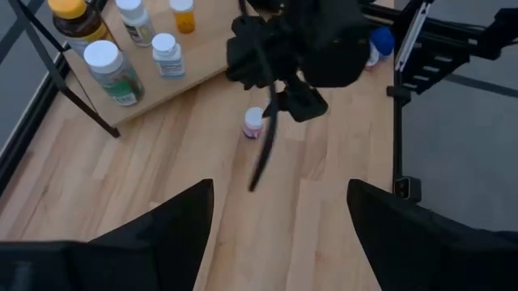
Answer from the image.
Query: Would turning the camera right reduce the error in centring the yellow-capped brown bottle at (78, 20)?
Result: no
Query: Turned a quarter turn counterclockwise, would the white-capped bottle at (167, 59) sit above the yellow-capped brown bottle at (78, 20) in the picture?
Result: yes
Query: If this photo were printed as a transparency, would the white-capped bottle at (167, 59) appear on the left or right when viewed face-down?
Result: right
